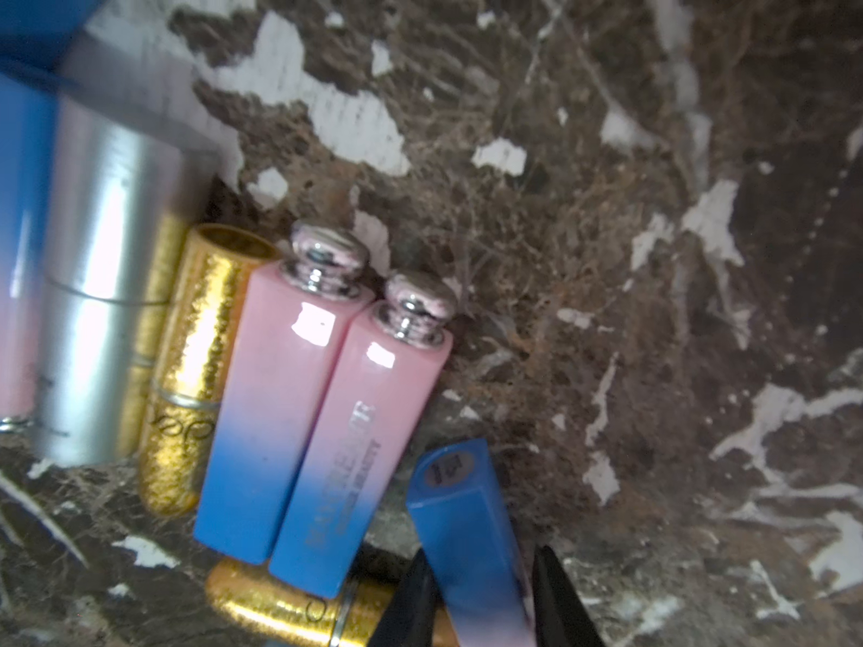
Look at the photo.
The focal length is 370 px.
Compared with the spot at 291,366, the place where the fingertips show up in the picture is lower.
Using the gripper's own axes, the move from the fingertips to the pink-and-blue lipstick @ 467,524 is 4 mm left, 14 mm up and 8 mm back.
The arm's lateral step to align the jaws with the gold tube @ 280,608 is 57 mm left.
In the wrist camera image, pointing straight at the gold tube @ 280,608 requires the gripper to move down.
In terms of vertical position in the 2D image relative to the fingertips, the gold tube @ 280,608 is further down.
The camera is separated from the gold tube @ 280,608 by 101 mm.
